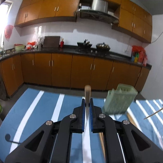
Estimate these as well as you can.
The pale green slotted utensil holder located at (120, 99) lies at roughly 0.30 m from the camera.
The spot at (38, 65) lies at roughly 1.33 m from the camera.
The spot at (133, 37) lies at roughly 1.58 m from the camera.
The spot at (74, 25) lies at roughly 1.49 m from the camera.
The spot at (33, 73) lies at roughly 1.41 m from the camera.
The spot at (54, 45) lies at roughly 1.63 m from the camera.
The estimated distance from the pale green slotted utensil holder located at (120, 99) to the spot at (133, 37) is 2.27 m.
